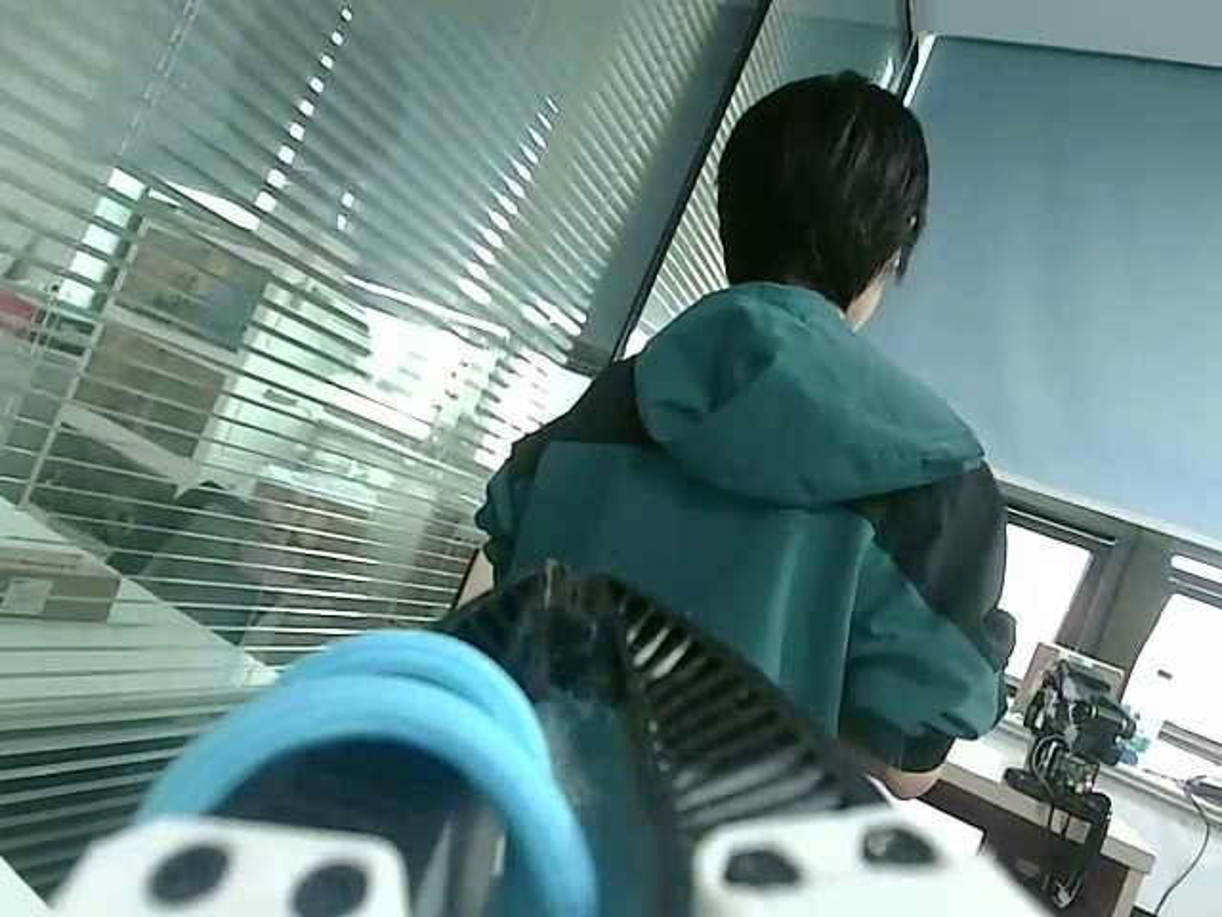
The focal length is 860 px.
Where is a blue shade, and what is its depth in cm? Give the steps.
Position in the image: (1070, 287)
Edge pixels: (1037, 482), (1088, 57)
Size in the image = sqrt((1088 - 1037)^2 + (482 - 57)^2) = 428 px
Actual size ≈ 104.7 cm
Distance from the camera = focal length * actual size / size in the image = 860 * 104.7 / 428 = 210.4 cm
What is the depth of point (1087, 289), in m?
2.05
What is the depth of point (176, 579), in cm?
85.3
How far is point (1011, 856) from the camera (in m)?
1.41
